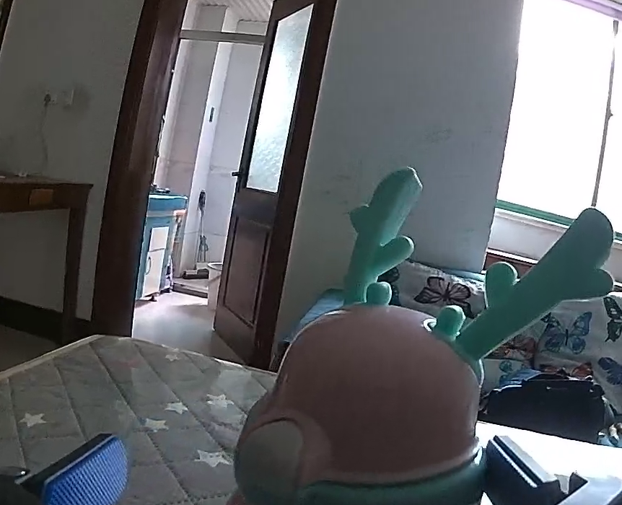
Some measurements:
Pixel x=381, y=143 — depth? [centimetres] 220
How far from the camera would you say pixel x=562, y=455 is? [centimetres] 53
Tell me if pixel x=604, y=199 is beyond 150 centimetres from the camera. Yep
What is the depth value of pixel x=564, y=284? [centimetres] 15
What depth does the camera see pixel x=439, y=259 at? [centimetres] 217
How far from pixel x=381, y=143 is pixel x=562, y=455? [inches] 71
